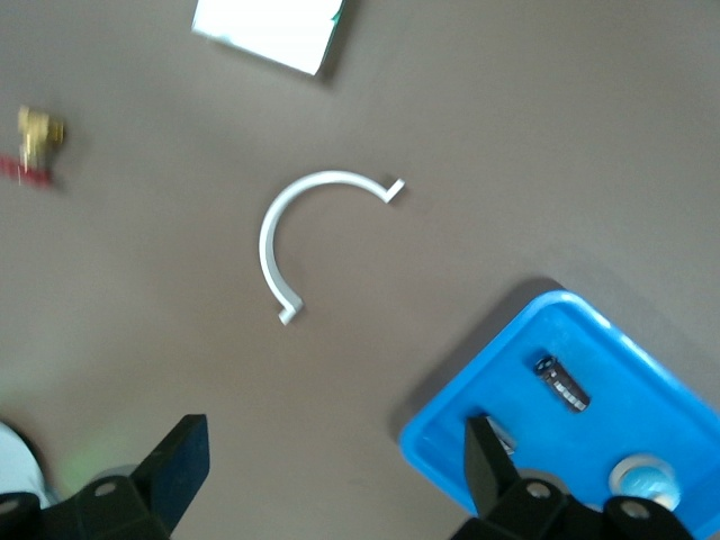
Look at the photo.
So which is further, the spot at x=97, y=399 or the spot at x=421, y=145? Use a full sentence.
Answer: Comparing the spot at x=421, y=145 and the spot at x=97, y=399, the more distant object is the spot at x=97, y=399.
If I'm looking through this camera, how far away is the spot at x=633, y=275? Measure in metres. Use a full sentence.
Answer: The camera is separated from the spot at x=633, y=275 by 0.46 meters.
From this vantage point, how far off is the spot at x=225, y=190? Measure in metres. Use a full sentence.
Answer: The estimated depth of the spot at x=225, y=190 from the camera is 0.49 meters.
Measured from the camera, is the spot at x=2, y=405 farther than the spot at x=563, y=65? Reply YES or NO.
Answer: YES.
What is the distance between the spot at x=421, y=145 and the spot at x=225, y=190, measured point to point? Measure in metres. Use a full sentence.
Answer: distance from the spot at x=421, y=145 to the spot at x=225, y=190 is roughly 0.22 meters
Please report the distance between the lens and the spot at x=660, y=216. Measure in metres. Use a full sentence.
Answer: The spot at x=660, y=216 appears at a camera distance of 0.44 meters.
